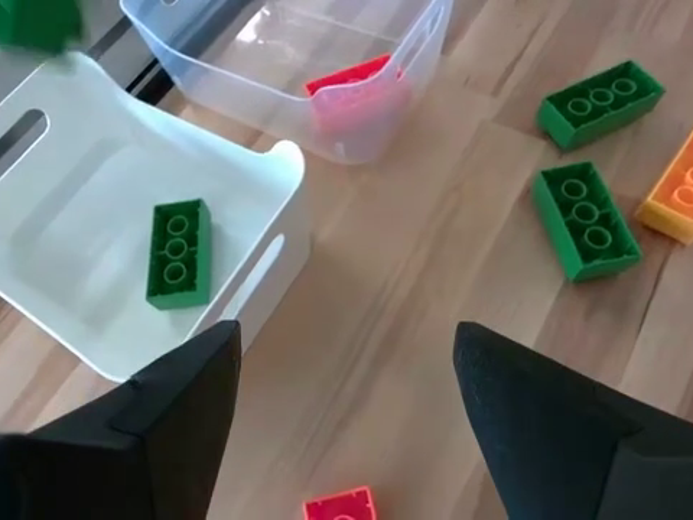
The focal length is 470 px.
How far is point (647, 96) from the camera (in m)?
0.283
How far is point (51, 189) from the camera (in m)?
0.328
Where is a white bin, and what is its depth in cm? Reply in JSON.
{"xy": [45, 230], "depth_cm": 33.0}
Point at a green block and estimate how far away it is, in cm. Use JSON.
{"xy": [604, 101], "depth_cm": 29.4}
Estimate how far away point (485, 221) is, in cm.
28.7
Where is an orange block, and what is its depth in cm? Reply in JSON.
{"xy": [680, 208], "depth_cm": 25.1}
